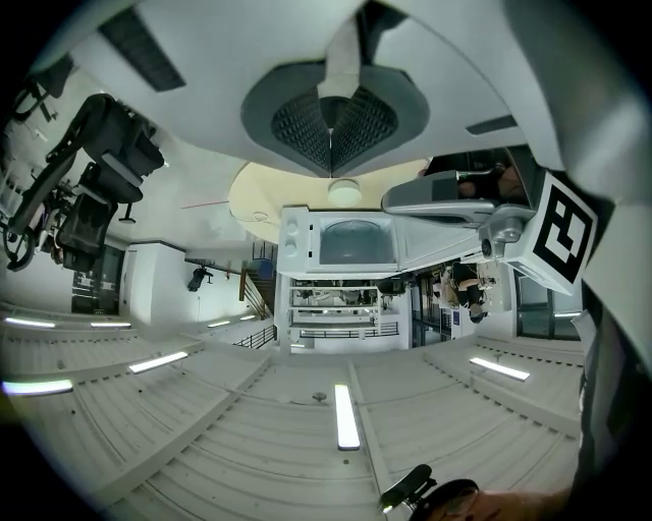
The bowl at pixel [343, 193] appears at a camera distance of 0.44 meters.
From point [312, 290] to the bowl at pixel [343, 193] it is 3.12 meters.
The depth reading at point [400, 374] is 2.49 meters.
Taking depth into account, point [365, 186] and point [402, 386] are 3.33 meters apart.
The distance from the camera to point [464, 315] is 3.48 meters.
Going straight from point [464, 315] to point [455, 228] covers 5.30 meters.
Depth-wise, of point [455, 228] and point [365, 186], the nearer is point [455, 228].
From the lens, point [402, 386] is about 2.09 meters away.
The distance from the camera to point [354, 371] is 2.58 meters.
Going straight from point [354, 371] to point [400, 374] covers 1.00 meters.
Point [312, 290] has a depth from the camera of 3.36 meters.
